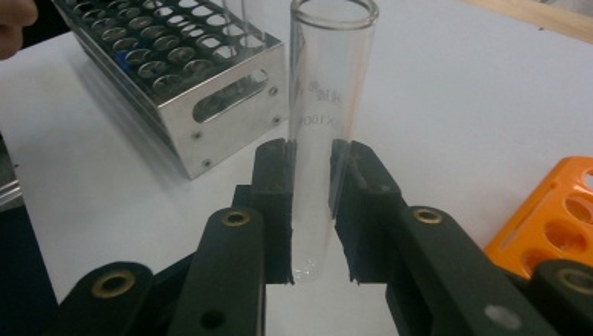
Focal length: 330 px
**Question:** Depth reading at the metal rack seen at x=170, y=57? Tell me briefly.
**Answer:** Looks like 23.5 cm.

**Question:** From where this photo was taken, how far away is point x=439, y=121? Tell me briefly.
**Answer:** Estimated at 28.2 cm.

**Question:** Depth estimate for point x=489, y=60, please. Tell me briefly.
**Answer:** Roughly 33.1 cm.

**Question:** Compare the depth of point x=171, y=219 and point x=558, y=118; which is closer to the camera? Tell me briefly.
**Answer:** The nearer one is point x=171, y=219.

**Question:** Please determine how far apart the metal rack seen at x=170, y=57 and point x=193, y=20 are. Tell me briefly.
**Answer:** My estimate is 5.0 cm.

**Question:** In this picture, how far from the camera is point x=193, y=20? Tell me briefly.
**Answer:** Roughly 26.4 cm from the viewpoint.

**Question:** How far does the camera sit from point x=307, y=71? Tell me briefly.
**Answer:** I'd estimate 6.6 cm.

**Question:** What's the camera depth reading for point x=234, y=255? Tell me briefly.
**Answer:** The depth is 6.2 cm.

